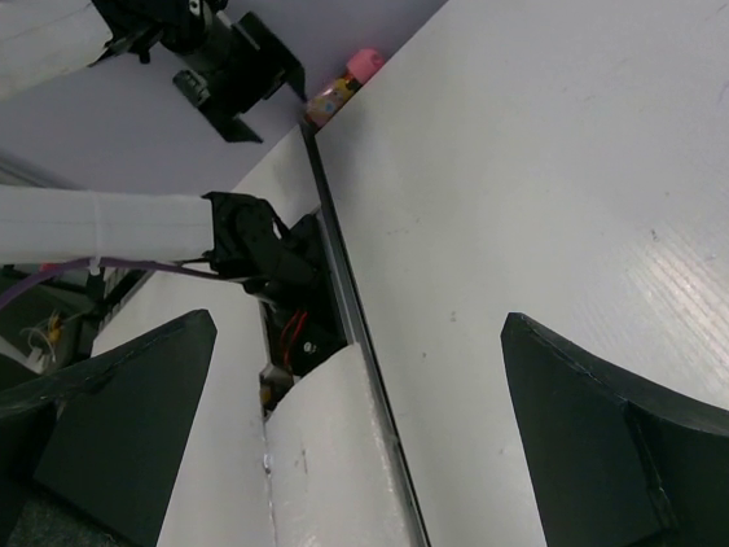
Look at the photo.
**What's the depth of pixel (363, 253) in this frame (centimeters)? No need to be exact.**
about 53 cm

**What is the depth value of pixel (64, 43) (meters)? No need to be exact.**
about 0.39 m

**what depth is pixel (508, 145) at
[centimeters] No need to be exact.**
about 45 cm

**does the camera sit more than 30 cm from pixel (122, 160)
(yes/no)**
yes

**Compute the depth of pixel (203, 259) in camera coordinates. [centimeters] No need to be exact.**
about 47 cm

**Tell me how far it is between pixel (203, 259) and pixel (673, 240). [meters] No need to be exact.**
about 0.38 m

